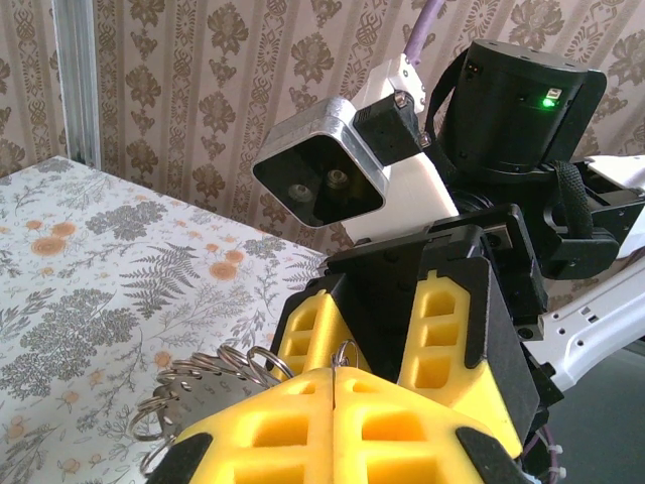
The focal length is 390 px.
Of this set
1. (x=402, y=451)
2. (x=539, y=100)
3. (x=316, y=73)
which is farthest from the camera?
(x=316, y=73)

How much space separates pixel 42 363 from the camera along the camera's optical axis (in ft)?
1.340

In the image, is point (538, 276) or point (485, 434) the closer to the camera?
point (485, 434)

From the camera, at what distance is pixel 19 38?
1.920ft

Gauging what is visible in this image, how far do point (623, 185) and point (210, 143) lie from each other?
24.78 inches

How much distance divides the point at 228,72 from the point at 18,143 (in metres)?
0.367

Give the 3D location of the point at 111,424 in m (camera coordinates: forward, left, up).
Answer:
(0.380, 0.210, -0.177)

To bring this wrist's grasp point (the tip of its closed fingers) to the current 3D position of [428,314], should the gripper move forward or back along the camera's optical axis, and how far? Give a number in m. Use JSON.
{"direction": "forward", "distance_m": 0.036}

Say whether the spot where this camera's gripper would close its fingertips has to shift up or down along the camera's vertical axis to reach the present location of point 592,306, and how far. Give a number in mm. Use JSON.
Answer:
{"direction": "down", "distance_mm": 28}

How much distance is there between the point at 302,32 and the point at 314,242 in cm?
36.5

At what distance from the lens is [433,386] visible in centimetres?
11.3

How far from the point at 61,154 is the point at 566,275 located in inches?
33.28

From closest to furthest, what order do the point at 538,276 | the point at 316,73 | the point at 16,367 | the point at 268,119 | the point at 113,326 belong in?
the point at 538,276
the point at 16,367
the point at 113,326
the point at 316,73
the point at 268,119

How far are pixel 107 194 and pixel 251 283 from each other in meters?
0.311

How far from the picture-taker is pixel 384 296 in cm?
17.6

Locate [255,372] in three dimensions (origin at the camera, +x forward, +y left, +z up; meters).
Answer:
(0.125, 0.022, -0.041)

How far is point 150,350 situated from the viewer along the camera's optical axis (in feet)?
1.492

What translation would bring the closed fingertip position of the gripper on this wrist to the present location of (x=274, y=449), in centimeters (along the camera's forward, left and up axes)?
(-3.4, 1.0, 0.3)

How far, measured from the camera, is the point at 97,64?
686 millimetres

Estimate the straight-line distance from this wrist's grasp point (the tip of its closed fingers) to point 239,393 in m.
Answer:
0.049

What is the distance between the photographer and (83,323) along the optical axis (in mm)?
459

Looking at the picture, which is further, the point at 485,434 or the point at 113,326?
the point at 113,326

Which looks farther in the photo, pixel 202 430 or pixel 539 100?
pixel 539 100

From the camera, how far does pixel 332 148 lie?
0.440 ft

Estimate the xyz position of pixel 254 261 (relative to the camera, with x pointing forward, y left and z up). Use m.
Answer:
(0.634, 0.115, -0.031)

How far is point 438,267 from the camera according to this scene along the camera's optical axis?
13.8 centimetres
